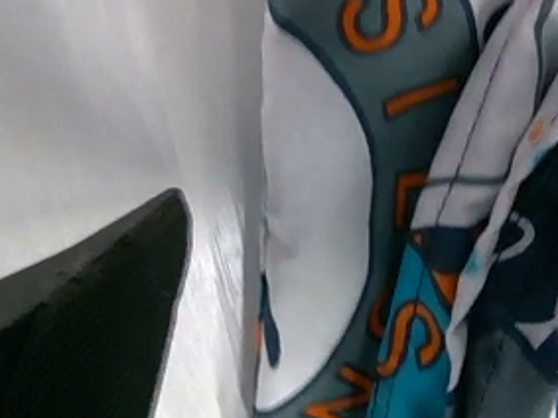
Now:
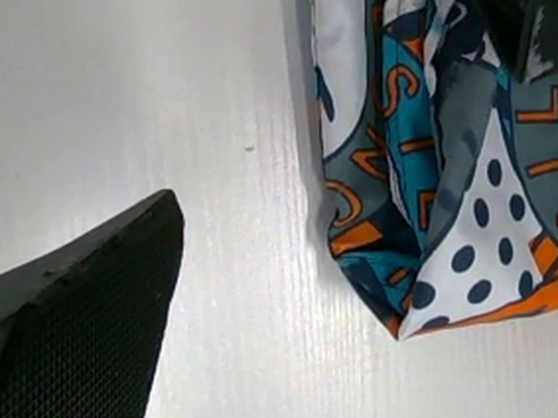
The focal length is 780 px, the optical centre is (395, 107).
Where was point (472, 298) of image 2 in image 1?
out of view
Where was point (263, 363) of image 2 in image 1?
out of view
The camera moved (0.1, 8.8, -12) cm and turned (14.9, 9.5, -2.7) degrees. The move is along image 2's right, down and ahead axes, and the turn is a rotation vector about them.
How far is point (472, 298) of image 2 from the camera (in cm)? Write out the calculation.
In image 1: out of view, so can't triangulate
Depth ≈ 26.3 cm
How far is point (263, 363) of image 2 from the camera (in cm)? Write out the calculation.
In image 1: out of view, so can't triangulate
Depth ≈ 27.7 cm
